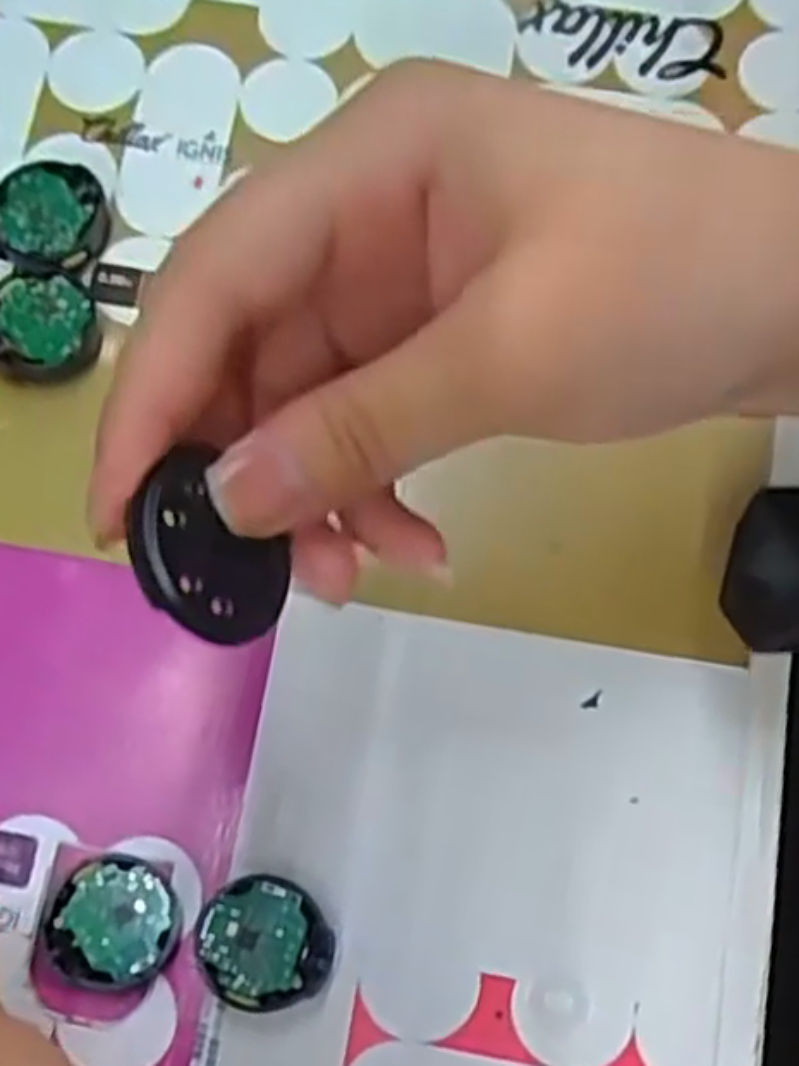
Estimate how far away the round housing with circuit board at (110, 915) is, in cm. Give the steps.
Endpoints: (40, 923), (181, 923)
Physical size ≈ 3.3 cm
Apparent size = 181 − 40 = 141 px
Focal length ≈ 1070 px
Distance = focal length × physical size ÷ apparent size = 1070 × 3.3 ÷ 141 = 25.0 cm
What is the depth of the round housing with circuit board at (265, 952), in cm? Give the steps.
Endpoints: (194, 943), (335, 943)
Physical size ≈ 3.3 cm
Apparent size = 335 − 194 = 141 px
Distance = focal length × physical size ÷ apparent size = 1070 × 3.3 ÷ 141 = 25.0 cm
